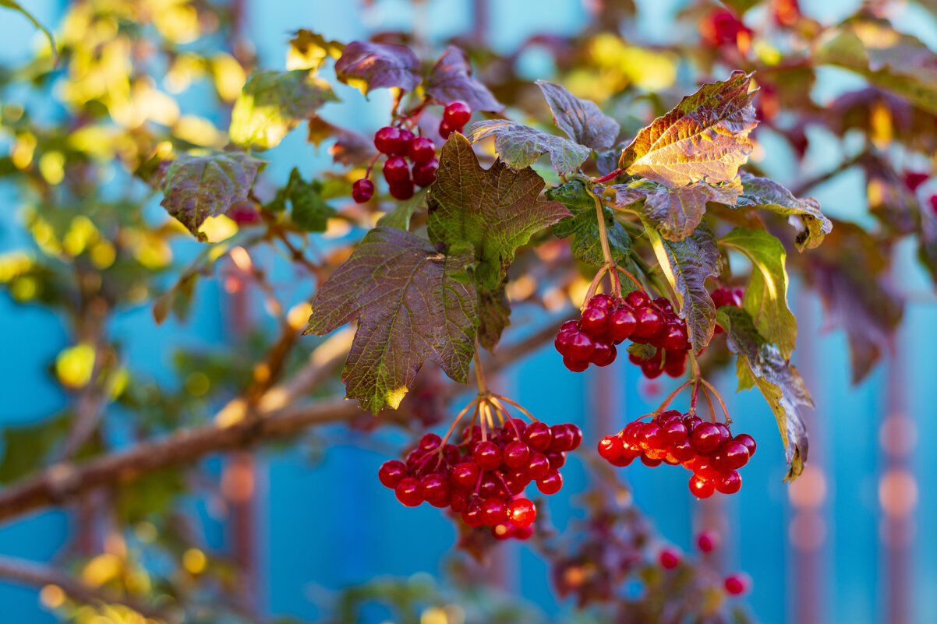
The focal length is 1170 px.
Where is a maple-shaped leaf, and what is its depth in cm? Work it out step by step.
Pixel: (399, 313)
Edge pixels: (363, 408), (427, 241)
Apparent span = √((427 − 363)² + (408 − 241)²) = 179 px
Physical span ≈ 5.8 cm
Distance = focal length × physical span / apparent span = 1170 × 5.8 / 179 = 37.9 cm
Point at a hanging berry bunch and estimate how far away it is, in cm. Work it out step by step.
Pixel: (485, 467)
Edge pixels: (385, 485), (580, 442)
Apparent span = √((580 − 385)² + (485 − 442)²) = 200 px
Physical span ≈ 6.8 cm
Distance = focal length × physical span / apparent span = 1170 × 6.8 / 200 = 39.8 cm
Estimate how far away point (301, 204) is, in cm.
46.9
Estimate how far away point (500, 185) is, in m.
0.376
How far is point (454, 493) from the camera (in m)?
0.397
